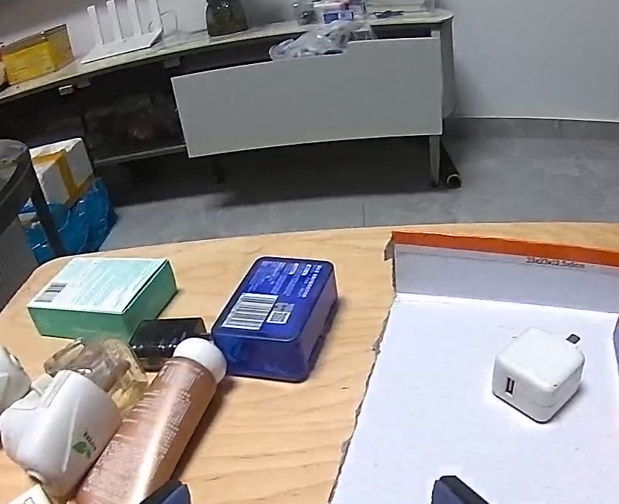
Operator: Check which of the copper tube located at (151, 426) and the TV console located at (308, 87) is farther from the camera.
Options: the copper tube | the TV console
Robot: the TV console
Operator: So which is further, the green box located at (103, 296) or the blue tin located at (278, 318)?
Options: the green box | the blue tin
Robot: the green box
Operator: Depth of the spot at pixel (13, 487) from the viewer?
Options: 26.9 cm | 55.8 cm
Robot: 26.9 cm
Operator: Looking at this photo, what's the depth of the white charger located at (536, 374)?
Options: 26.0 cm | 52.0 cm
Robot: 26.0 cm
Operator: Give the 3D distance separating the green box located at (103, 296) and the copper tube located at (151, 426).
Options: 9.0 cm | 13.7 cm
Robot: 13.7 cm
Operator: what is distance between the white charger located at (536, 374) and the blue tin located at (278, 318)
Options: 7.6 cm | 29.3 cm | 3.9 cm | 15.0 cm
Robot: 15.0 cm
Operator: Which of the two, the spot at pixel (269, 262) or the spot at pixel (357, 451), is further from the camera?
Options: the spot at pixel (269, 262) | the spot at pixel (357, 451)
Robot: the spot at pixel (269, 262)
